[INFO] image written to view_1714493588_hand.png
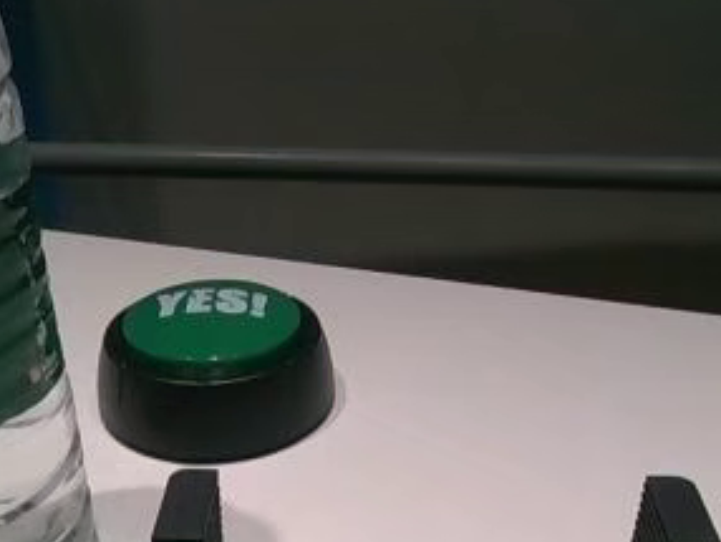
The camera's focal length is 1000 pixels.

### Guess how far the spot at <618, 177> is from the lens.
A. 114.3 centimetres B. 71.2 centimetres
B

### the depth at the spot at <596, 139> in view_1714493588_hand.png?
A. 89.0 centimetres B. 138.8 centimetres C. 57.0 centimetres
A

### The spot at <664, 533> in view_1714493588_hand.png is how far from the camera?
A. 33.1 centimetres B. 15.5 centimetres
B

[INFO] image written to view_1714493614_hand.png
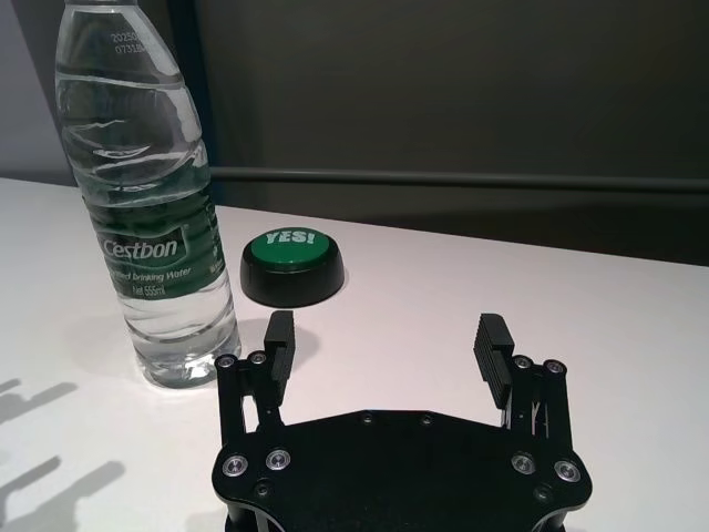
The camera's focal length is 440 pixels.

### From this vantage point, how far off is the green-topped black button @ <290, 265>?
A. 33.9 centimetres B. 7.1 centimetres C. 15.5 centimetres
A

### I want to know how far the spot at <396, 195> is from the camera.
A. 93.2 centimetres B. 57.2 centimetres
A

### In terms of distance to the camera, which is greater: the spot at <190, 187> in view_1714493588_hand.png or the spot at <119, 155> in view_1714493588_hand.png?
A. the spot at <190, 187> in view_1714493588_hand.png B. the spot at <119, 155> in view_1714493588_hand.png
A

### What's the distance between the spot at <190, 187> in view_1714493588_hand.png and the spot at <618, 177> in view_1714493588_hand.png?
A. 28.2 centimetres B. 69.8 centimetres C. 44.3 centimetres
C

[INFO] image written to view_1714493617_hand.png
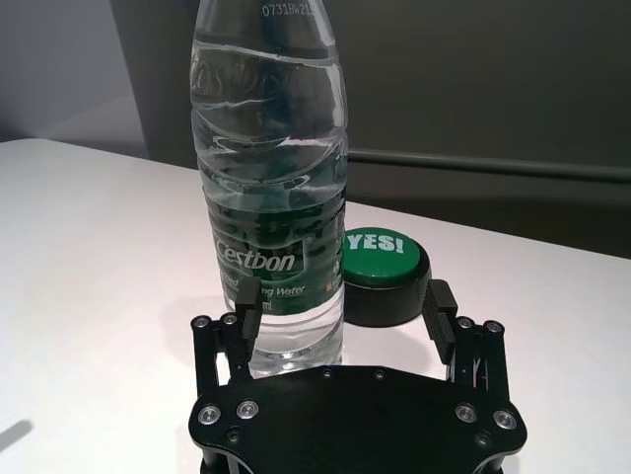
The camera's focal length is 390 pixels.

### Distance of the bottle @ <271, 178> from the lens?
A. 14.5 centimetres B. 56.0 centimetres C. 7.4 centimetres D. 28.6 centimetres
A

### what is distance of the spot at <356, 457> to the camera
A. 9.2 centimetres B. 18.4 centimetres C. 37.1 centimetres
A

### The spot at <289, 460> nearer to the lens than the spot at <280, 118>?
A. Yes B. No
A

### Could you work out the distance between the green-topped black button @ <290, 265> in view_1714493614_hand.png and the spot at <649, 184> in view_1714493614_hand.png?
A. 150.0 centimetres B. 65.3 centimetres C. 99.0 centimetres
B

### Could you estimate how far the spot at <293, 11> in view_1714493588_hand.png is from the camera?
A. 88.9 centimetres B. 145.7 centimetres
A

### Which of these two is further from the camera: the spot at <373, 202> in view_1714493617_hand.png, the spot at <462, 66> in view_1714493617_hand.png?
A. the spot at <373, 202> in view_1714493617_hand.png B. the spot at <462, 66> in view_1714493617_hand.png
A

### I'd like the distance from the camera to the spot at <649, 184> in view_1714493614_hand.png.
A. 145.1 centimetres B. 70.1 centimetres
B

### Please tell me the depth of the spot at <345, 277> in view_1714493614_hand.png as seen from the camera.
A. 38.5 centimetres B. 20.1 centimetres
A

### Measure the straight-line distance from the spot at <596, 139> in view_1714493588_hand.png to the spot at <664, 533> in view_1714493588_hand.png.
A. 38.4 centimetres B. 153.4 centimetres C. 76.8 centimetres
C

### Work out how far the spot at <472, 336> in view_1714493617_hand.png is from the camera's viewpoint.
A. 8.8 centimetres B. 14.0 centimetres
B

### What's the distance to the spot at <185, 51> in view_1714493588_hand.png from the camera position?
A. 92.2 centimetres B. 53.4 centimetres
A

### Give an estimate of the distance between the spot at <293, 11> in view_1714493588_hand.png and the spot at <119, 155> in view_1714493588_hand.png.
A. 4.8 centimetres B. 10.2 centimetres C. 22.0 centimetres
C

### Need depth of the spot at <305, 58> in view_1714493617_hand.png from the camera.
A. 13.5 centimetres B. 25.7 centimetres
A

